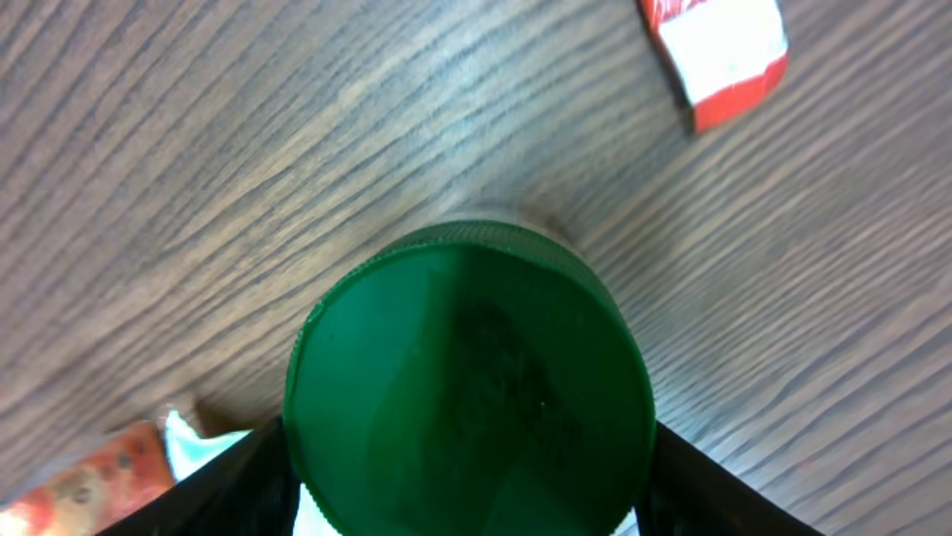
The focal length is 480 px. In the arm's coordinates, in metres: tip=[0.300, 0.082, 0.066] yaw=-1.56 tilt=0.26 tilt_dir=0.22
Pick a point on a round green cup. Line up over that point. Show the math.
Round green cup: at (470, 407)
Spot straight below the gripper: (470, 443)
Offset right in the picture ≈ 0.001 m
Offset up in the picture ≈ 0.012 m
Picture right, in the arm's axes = (cos(yaw), sin(yaw)) = (cos(-1.56), sin(-1.56)) = (0.011, -1.000)
Picture up, in the arm's axes = (-sin(yaw), cos(yaw)) = (1.000, 0.011)
Move = offset right × picture right + offset up × picture up = 0.001 × (0.011, -1.000) + 0.012 × (1.000, 0.011) = (0.012, -0.001) m
Target = tip + move = (0.300, 0.082) + (0.012, -0.001) = (0.312, 0.081) m
Length of the move = √(0.012² + (-0.001)²) = 0.012 m
Lined up before moving (within 0.02 m)? 0.012 < 0.02, so yes
